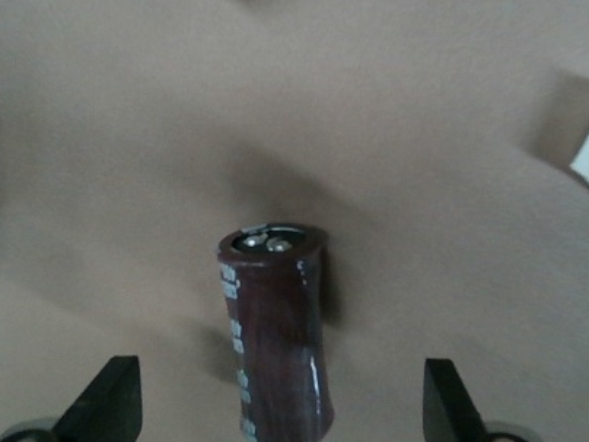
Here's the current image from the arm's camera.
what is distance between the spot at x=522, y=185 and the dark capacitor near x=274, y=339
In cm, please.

8.5

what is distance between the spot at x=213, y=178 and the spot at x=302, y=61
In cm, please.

4.4

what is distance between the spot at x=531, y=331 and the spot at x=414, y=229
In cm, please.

5.3

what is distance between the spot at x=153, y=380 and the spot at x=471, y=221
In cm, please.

11.9

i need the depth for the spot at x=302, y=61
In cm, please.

15.7

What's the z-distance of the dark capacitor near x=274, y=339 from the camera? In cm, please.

15.9

